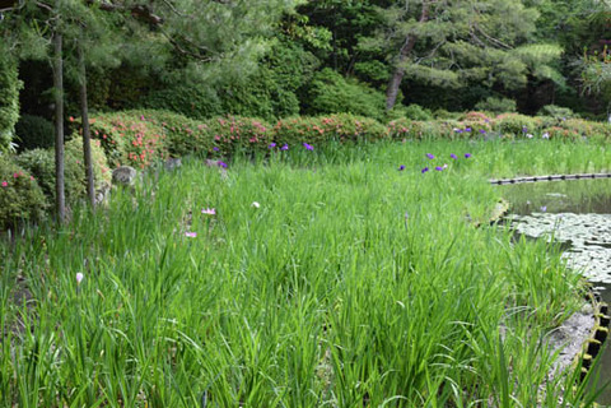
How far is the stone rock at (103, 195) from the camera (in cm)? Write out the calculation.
Endpoints: (104, 183), (99, 204)
Actual span ≈ 20.2 cm
Span in the image = √((104 − 99)² + (204 − 183)²) = 22 px
Focal length ≈ 580 px
Depth = focal length × actual span ÷ span in the image = 580 × 20.2 ÷ 22 = 532.5 cm
